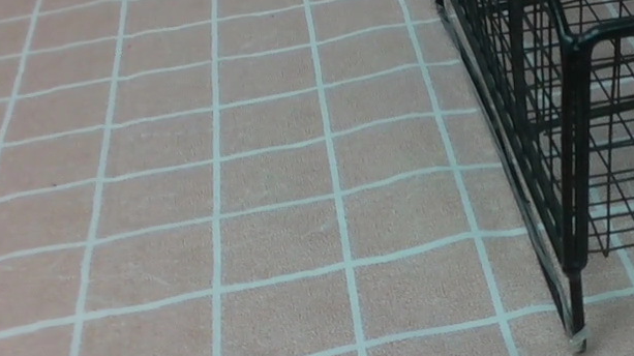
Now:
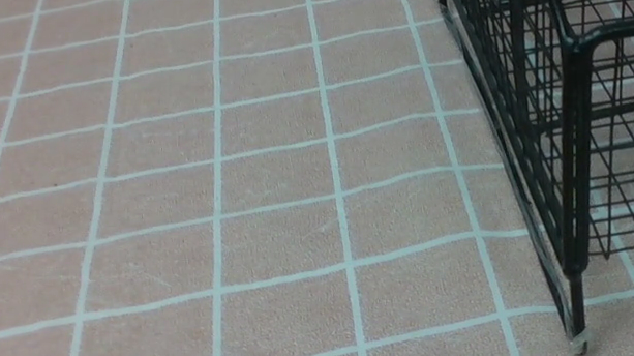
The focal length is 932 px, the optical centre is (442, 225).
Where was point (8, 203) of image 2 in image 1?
[7, 203]
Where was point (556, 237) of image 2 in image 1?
[556, 235]
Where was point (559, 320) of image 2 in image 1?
[558, 318]
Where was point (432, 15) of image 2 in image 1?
[429, 15]
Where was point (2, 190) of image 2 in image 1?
[1, 191]
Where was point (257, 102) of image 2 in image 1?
[255, 103]
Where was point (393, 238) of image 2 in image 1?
[392, 237]
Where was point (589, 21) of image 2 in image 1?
[586, 20]
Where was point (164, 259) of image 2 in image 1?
[164, 258]
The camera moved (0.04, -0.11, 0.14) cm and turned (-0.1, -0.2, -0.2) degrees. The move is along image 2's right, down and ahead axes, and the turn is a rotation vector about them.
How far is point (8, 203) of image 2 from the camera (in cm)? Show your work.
Same point in image 1: (7, 203)
Lens distortion: small
Without the rotation = (7, 203) rotated by (0.1, 0.2, 0.2) degrees = (11, 200)
Parallax in x = 11 - 8 = 3 px, too small to triangulate
Estimated depth ≈ 41.6 cm
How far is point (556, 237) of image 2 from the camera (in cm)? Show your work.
Same point in image 1: (556, 235)
Lens distortion: small
Without the rotation = (556, 235) rotated by (0.1, 0.2, 0.2) degrees = (559, 234)
Parallax in x = 559 - 556 = 3 px, too small to triangulate
Estimated depth ≈ 31.6 cm
